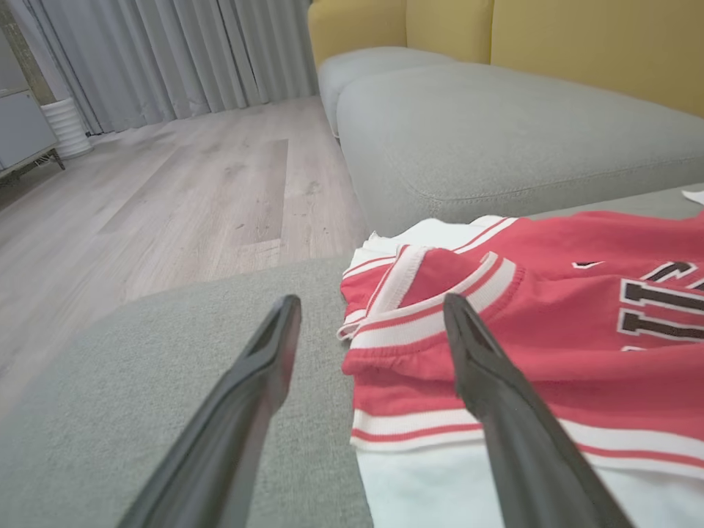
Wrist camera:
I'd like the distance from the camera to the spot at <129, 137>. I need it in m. approximately 2.914 meters
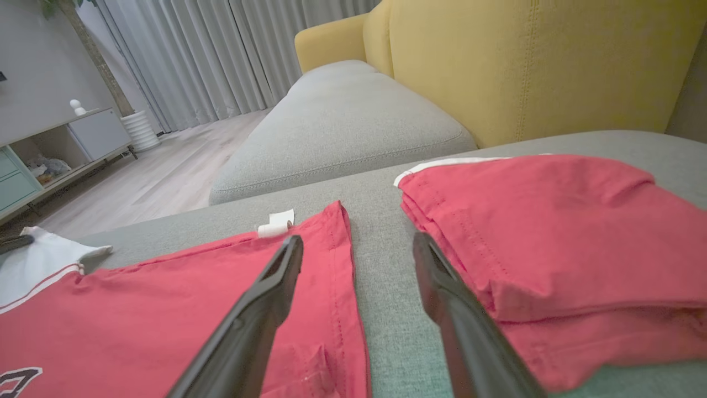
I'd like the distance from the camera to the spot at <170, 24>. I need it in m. approximately 2.850 meters
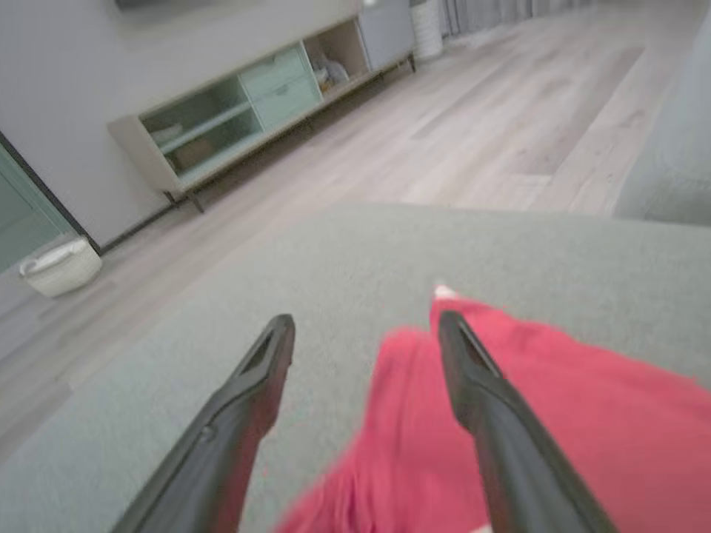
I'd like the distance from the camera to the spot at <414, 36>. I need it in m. approximately 2.628 meters
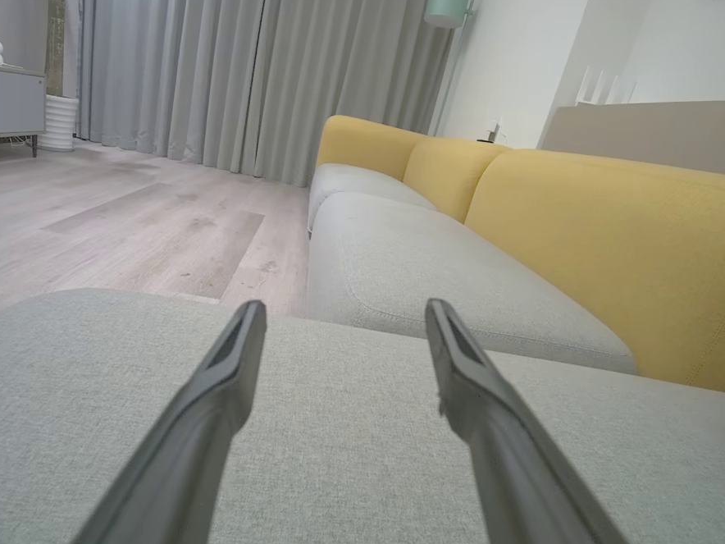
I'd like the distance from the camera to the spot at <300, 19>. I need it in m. approximately 3.231 meters
